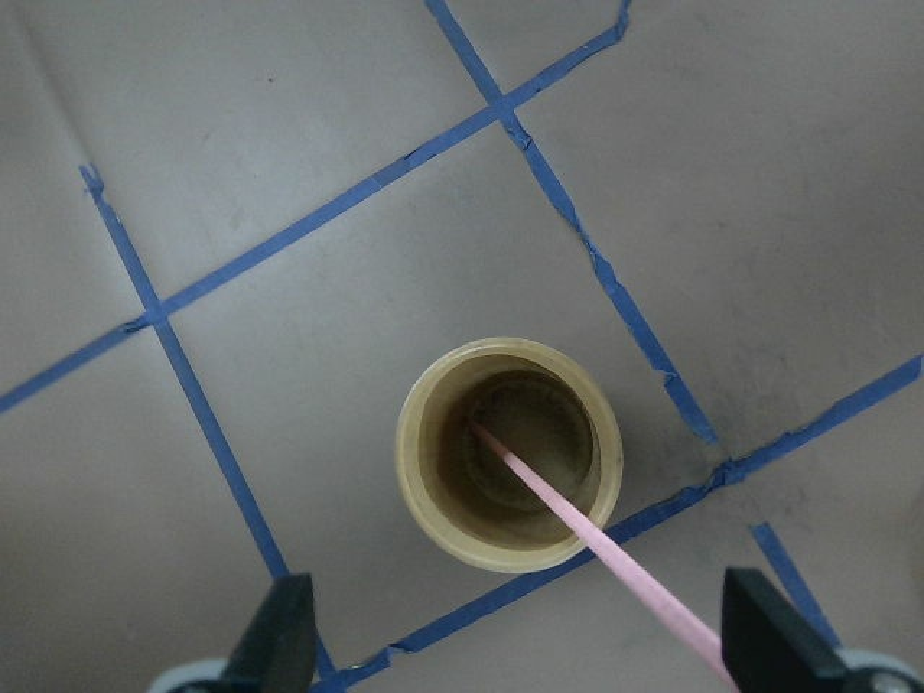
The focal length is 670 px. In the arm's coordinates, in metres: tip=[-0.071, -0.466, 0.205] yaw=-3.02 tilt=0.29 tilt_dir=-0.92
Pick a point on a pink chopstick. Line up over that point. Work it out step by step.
Pink chopstick: at (672, 612)
Going straight down, the gripper lands at: (533, 544)
Offset right in the image ~ 0.040 m
Offset up in the image ~ -0.010 m
Image right, in the arm's axes = (cos(yaw), sin(yaw)) = (cos(-3.02), sin(-3.02)) = (-0.993, -0.121)
Image up, in the arm's axes = (-sin(yaw), cos(yaw)) = (0.121, -0.993)
Move = offset right * image right + offset up * image up = 0.040 * (-0.993, -0.121) + (-0.010) * (0.121, -0.993) = (-0.041, 0.005) m
New position = tip + move = (-0.071, -0.466) + (-0.041, 0.005) = (-0.112, -0.461) m
Length of the move = sqrt((-0.041)**2 + 0.005**2) = 0.041 m
Lined up to begin with (within 0.02 m)? 0.041 >= 0.02, so no
